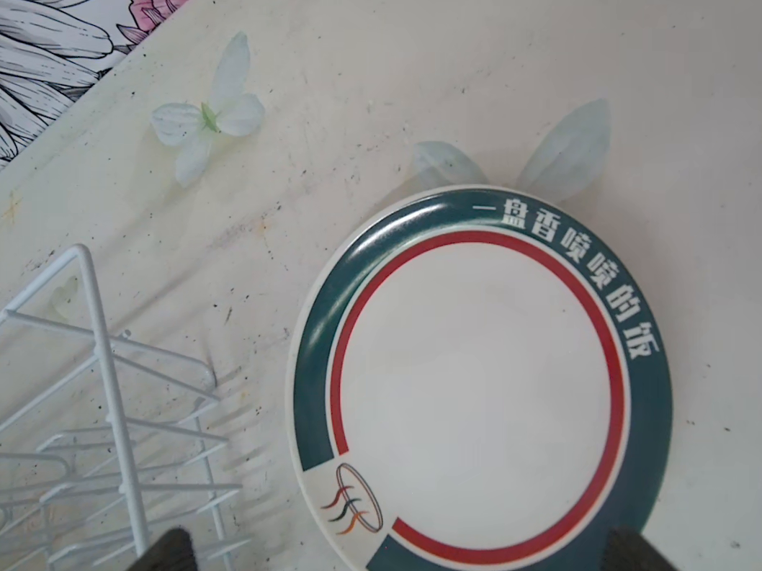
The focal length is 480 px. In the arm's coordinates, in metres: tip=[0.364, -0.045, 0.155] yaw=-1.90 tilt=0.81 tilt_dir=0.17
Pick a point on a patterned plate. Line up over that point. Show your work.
Patterned plate: pixel (481, 381)
Going straight down, the gripper lands at: (527, 467)
Gap right in the image ≈ -0.019 m
Gap up in the image ≈ 0.034 m
Image right, in the arm's axes = (cos(yaw), sin(yaw)) = (cos(-1.90), sin(-1.90)) = (-0.323, -0.946)
Image up, in the arm's axes = (-sin(yaw), cos(yaw)) = (0.946, -0.323)
Move = gap right × image right + gap up × image up = -0.019 × (-0.323, -0.946) + 0.034 × (0.946, -0.323) = (0.038, 0.007) m
Target = tip + move = (0.364, -0.045) + (0.038, 0.007) = (0.402, -0.038) m
Length of the move = √(0.038² + 0.007²) = 0.039 m
Already lined up (within 0.02 m)? 0.039 ≥ 0.02, so no
